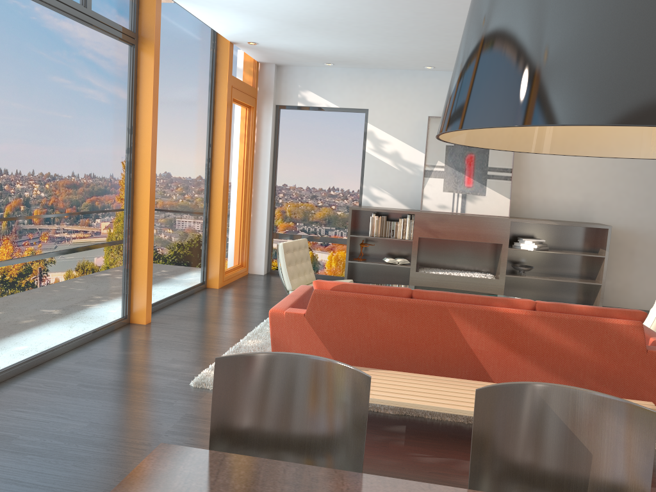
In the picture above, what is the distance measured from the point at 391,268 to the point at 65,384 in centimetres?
521

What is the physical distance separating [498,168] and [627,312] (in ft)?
15.2

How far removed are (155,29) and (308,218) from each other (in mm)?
4030

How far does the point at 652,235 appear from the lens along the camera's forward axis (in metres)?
7.80

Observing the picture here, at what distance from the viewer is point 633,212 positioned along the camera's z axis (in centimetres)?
781

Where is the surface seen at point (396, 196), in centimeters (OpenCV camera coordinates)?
(100, -66, 835)

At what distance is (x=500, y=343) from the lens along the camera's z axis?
140 inches

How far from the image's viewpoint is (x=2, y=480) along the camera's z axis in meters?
2.70

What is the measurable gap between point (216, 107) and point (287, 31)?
1.42 m

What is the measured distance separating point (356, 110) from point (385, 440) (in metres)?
5.88

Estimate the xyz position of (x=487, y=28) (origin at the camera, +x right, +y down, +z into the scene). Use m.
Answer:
(0.22, -0.29, 0.77)

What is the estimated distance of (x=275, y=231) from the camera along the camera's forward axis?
28.9 feet

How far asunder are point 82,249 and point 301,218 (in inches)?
170

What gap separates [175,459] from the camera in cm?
160

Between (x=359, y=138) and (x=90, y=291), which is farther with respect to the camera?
(x=359, y=138)

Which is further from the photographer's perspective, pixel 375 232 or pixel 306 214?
pixel 306 214

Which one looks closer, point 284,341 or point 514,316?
point 514,316

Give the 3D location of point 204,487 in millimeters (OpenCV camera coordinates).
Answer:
(-321, 637, 1469)

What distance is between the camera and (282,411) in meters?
1.79

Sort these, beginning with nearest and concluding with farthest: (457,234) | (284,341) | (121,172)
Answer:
(284,341) → (121,172) → (457,234)

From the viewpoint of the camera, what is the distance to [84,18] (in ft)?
14.6

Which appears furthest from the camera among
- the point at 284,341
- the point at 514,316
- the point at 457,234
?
the point at 457,234

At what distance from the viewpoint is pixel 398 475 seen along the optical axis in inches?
118
